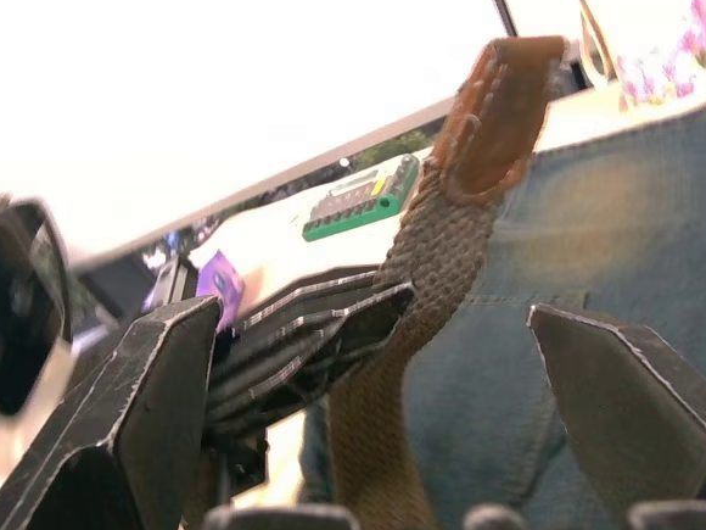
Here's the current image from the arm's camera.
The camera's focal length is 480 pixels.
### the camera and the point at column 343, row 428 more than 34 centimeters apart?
nope

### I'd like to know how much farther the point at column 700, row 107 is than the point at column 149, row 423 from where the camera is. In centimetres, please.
roughly 30.5 centimeters

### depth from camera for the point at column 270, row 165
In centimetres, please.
roughly 90.6 centimeters

